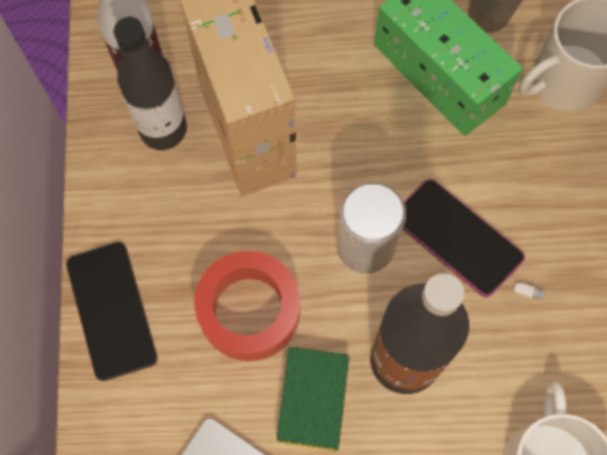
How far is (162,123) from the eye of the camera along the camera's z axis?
3.421 ft

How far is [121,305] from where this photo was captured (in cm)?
104.1

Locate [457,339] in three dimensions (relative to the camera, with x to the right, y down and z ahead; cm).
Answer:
(13.2, 9.9, 83.0)

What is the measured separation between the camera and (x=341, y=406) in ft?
3.232

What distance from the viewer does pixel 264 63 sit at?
914 millimetres

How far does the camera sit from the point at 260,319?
1.044m

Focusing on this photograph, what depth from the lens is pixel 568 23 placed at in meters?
1.093

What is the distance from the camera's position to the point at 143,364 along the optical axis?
102.0cm

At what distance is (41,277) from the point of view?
138.3cm

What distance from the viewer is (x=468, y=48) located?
1050 millimetres
